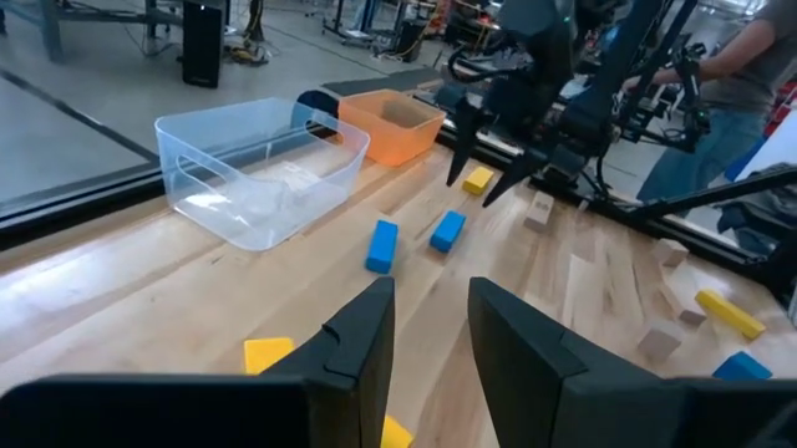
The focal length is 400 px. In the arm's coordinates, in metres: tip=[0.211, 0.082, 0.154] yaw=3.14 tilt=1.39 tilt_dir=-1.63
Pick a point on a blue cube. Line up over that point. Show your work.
Blue cube: pixel (450, 228)
Where the gripper would land: below the picture
Error right in the picture ≈ 0.094 m
Error up in the picture ≈ 0.331 m
Picture right, in the arm's axes = (cos(yaw), sin(yaw)) = (cos(3.14), sin(3.14)) = (-1.000, 0.002)
Picture up, in the arm's axes = (-sin(yaw), cos(yaw)) = (-0.002, -1.000)
Move = error right · picture right + error up · picture up = 0.094 · (-1.000, 0.002) + 0.331 · (-0.002, -1.000) = (-0.095, -0.331) m
Target = tip + move = (0.211, 0.082) + (-0.095, -0.331) = (0.116, -0.249) m
Length of the move = √((-0.095)² + (-0.331)²) = 0.344 m
Lined up before the move (within 0.02 m)? 0.344 ≥ 0.02, so no
